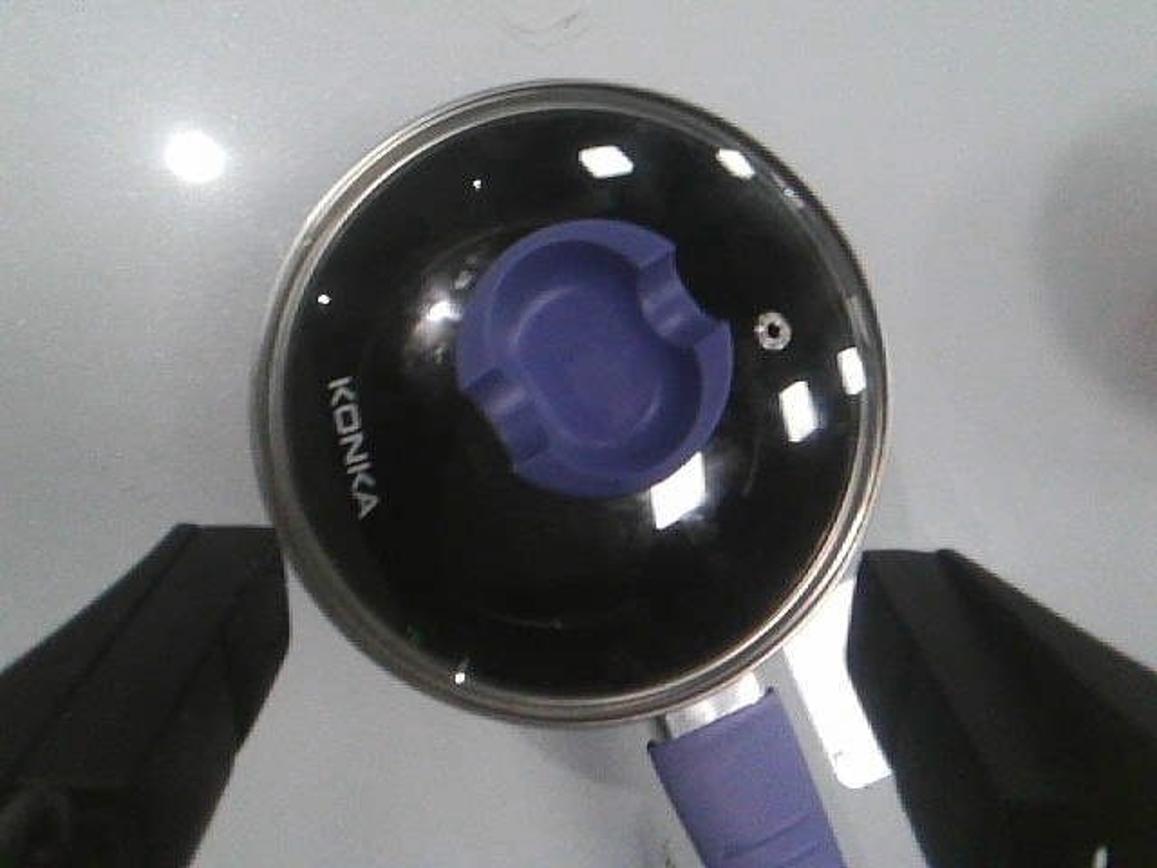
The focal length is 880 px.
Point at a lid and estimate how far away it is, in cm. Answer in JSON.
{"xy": [568, 398], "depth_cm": 19.5}
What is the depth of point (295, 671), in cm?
31.4
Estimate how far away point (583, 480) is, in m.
0.188
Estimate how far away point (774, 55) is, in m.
0.352
